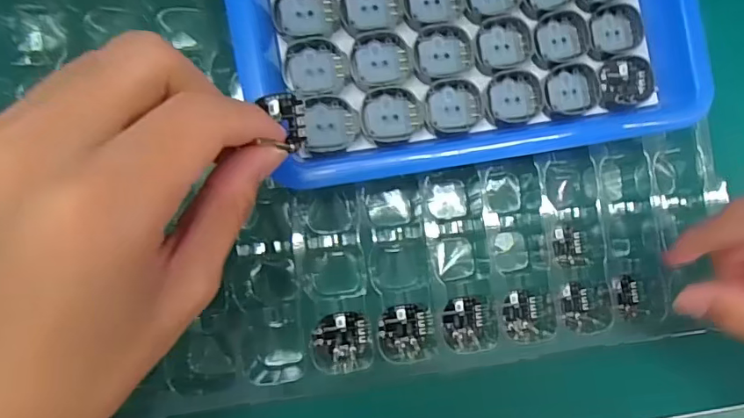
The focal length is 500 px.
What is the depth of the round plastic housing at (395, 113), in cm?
23.8
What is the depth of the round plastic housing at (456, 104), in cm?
24.4
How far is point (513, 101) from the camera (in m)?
0.246
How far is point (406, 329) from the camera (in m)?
0.263
